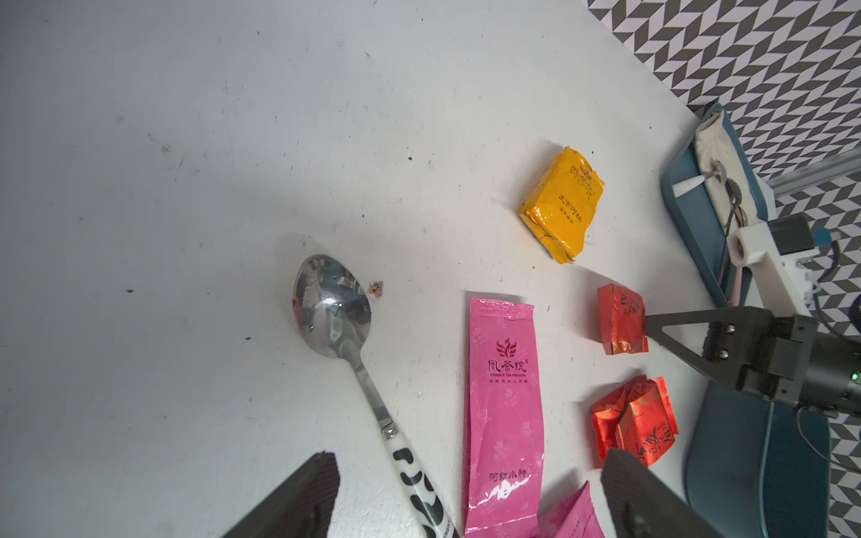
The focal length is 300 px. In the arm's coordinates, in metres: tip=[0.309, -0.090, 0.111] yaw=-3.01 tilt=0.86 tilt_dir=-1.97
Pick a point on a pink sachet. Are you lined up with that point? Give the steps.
Pink sachet: pixel (503, 428)
Going straight down, the gripper lands at: (358, 406)
Error right in the image ≈ 0.098 m
Error up in the image ≈ -0.019 m
Image right, in the arm's axes = (cos(yaw), sin(yaw)) = (cos(-3.01), sin(-3.01)) = (-0.991, -0.131)
Image up, in the arm's axes = (-sin(yaw), cos(yaw)) = (0.131, -0.991)
Move = error right * image right + error up * image up = 0.098 * (-0.991, -0.131) + (-0.019) * (0.131, -0.991) = (-0.100, 0.006) m
Target = tip + move = (0.309, -0.090) + (-0.100, 0.006) = (0.209, -0.084) m
Distance to move = sqrt((-0.100)^2 + 0.006^2) = 0.100 m
Lined up (within 0.02 m)? 0.100 >= 0.02, so no
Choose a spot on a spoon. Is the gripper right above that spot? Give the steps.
Spoon: pixel (330, 299)
Going straight down, the gripper lands at: (358, 406)
Error right in the image ≈ -0.024 m
Error up in the image ≈ 0.054 m
Image right, in the arm's axes = (cos(yaw), sin(yaw)) = (cos(-3.01), sin(-3.01)) = (-0.991, -0.131)
Image up, in the arm's axes = (-sin(yaw), cos(yaw)) = (0.131, -0.991)
Move = error right * image right + error up * image up = -0.024 * (-0.991, -0.131) + 0.054 * (0.131, -0.991) = (0.031, -0.050) m
Target = tip + move = (0.309, -0.090) + (0.031, -0.050) = (0.340, -0.140) m
Distance to move = sqrt(0.031^2 + (-0.050)^2) = 0.059 m
Lined up (within 0.02 m)? 0.059 >= 0.02, so no
